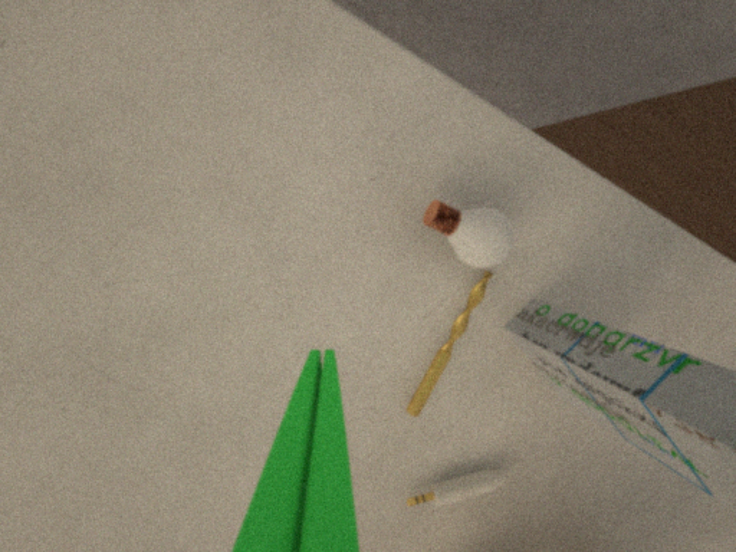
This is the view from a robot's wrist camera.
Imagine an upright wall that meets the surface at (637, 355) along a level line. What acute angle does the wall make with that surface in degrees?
0°
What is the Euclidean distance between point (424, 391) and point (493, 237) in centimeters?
7.8 cm
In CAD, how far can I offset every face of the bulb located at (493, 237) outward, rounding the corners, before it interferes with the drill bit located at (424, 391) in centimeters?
0.7 cm
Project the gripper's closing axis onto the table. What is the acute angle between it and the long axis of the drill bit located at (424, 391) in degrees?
61°
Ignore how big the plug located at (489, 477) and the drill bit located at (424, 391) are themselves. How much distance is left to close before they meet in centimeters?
3.9 cm
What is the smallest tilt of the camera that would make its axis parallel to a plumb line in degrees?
17°
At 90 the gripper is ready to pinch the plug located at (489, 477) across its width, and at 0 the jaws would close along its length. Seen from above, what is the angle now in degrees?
6°
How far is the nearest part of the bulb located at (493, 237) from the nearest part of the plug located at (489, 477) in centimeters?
10.8 cm
